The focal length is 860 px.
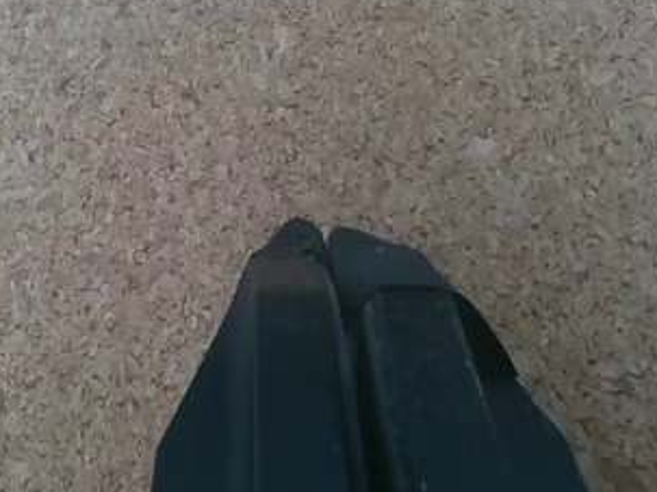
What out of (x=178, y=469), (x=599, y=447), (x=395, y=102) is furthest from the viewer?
(x=395, y=102)

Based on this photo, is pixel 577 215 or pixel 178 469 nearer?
pixel 178 469

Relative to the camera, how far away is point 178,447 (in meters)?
0.071

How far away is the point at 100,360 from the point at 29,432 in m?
0.012

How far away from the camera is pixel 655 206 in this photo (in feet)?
0.341

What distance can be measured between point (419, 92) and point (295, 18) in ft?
0.080

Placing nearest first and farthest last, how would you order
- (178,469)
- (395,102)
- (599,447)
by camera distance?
(178,469) → (599,447) → (395,102)

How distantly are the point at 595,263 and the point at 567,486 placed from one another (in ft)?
0.131

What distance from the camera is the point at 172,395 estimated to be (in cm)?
10.2

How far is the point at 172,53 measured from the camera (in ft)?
0.425

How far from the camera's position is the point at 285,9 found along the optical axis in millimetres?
130

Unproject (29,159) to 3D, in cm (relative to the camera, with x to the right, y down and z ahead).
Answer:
(-4.5, -1.3, 12.4)

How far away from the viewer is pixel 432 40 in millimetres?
122

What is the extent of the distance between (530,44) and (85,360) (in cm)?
7.3

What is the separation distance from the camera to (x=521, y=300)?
101 millimetres

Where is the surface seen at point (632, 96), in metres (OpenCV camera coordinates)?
(0.039, -0.019, 0.112)

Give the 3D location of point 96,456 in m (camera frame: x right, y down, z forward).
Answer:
(-0.027, 0.025, 0.100)

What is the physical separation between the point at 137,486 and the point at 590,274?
57mm

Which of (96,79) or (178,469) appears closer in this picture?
(178,469)

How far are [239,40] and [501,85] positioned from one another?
0.040 meters

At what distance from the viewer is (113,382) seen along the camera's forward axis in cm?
10.4

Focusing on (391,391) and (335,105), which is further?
(335,105)

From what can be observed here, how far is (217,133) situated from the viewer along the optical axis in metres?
0.120
